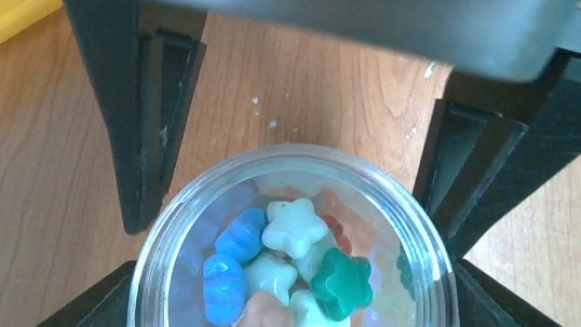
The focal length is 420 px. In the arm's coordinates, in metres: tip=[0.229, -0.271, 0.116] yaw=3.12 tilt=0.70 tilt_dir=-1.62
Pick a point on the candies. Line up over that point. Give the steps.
Candies: at (270, 276)
Where the gripper would land: (293, 275)
Gap right in the picture ~ -0.008 m
Gap up in the picture ~ -0.001 m
Picture right, in the arm's axes = (cos(yaw), sin(yaw)) = (cos(3.12), sin(3.12)) = (-1.000, 0.022)
Picture up, in the arm's axes = (-sin(yaw), cos(yaw)) = (-0.022, -1.000)
Move = gap right * picture right + gap up * picture up = -0.008 * (-1.000, 0.022) + (-0.001) * (-0.022, -1.000) = (0.008, 0.001) m
Target = tip + move = (0.229, -0.271) + (0.008, 0.001) = (0.237, -0.270) m
Length of the move = sqrt(0.008**2 + 0.001**2) = 0.008 m
Lined up before moving (within 0.02 m)? 0.008 < 0.02, so yes
